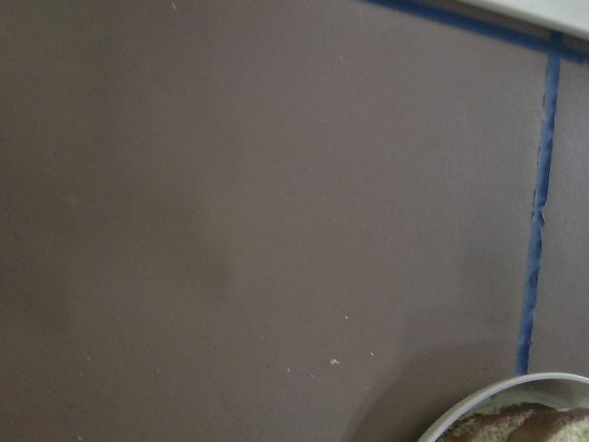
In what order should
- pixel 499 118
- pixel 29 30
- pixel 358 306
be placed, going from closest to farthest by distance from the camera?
pixel 29 30 → pixel 358 306 → pixel 499 118

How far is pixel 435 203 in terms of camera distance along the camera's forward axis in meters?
0.277

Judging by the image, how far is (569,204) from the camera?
306mm

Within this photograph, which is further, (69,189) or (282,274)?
(282,274)

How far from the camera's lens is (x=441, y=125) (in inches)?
10.98

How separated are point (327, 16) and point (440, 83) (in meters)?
0.075

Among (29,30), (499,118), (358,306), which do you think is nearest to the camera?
(29,30)

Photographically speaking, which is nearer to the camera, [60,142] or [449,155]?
[60,142]

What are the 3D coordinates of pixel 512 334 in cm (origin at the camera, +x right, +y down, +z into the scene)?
(13.1, 6.8, 29.3)

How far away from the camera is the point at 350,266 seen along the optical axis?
0.262 m

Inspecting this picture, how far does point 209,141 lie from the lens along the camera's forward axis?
9.46 inches

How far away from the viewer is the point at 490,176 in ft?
0.947

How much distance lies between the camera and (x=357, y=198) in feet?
0.864

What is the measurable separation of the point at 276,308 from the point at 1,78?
0.165 metres

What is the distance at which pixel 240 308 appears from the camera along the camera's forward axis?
245 millimetres

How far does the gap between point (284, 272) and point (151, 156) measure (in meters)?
0.087

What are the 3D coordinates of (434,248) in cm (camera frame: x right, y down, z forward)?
(7.9, 1.5, 27.7)

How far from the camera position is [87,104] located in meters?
0.224

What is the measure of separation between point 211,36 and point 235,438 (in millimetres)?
200

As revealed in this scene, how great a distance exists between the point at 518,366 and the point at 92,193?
0.258 m

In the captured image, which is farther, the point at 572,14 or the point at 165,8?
the point at 572,14

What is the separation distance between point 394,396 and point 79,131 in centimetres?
21.1

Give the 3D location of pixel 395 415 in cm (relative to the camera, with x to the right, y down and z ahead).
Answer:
(5.6, 10.7, 27.0)
